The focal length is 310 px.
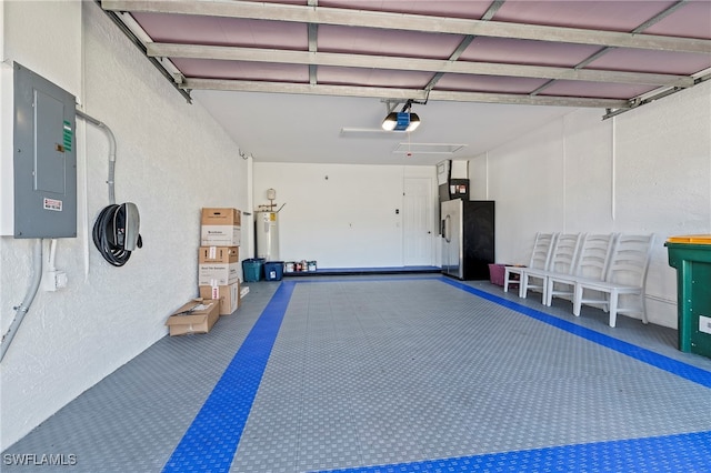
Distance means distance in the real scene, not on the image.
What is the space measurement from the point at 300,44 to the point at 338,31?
0.38m

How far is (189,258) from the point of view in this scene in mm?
3797

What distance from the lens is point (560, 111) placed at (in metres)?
4.63

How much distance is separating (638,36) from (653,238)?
228 cm

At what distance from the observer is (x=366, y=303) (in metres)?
4.71

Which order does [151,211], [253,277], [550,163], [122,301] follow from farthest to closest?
[253,277] → [550,163] → [151,211] → [122,301]

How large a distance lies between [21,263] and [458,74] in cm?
373

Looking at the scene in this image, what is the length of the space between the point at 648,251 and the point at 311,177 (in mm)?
6622

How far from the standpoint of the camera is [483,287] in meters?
5.95

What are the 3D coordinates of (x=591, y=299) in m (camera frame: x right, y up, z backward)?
(3.38, -0.90, -4.46)

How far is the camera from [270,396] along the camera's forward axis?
6.83ft

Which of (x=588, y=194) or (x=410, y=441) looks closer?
(x=410, y=441)

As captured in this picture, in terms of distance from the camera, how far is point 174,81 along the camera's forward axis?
3.24 m

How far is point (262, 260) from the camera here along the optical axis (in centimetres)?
707

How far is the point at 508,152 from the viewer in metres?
6.33

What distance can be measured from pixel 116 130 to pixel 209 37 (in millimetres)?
1054

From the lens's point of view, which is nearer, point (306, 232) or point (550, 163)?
point (550, 163)

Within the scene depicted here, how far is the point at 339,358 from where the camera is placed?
107 inches

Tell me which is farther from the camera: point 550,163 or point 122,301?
point 550,163

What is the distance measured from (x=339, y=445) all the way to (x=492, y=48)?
3.23m

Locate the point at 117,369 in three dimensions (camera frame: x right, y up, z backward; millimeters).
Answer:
(-1873, -1043, -2449)

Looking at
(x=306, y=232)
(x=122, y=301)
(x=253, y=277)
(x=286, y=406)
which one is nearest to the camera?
(x=286, y=406)

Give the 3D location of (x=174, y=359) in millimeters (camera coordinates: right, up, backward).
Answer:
(-1549, -1053, -2674)
